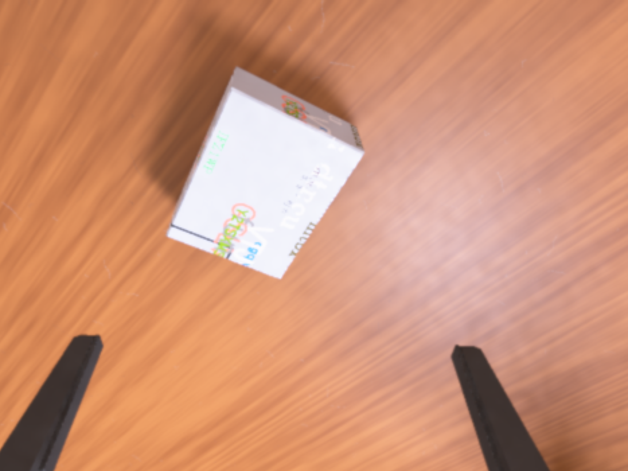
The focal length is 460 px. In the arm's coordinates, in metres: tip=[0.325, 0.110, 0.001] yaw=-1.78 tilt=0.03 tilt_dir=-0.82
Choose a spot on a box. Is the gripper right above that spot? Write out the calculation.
Box: at (264, 175)
Going straight down, the gripper lands at: (278, 216)
Error right in the image ≈ -0.006 m
Error up in the image ≈ 0.018 m
Image right, in the arm's axes = (cos(yaw), sin(yaw)) = (cos(-1.78), sin(-1.78)) = (-0.208, -0.978)
Image up, in the arm's axes = (-sin(yaw), cos(yaw)) = (0.978, -0.208)
Move = error right × image right + error up × image up = -0.006 × (-0.208, -0.978) + 0.018 × (0.978, -0.208) = (0.019, 0.002) m
Goal = tip + move = (0.325, 0.110) + (0.019, 0.002) = (0.344, 0.112) m
Distance to move = √(0.019² + 0.002²) = 0.019 m
Lined up (within 0.02 m)? 0.019 < 0.02, so yes
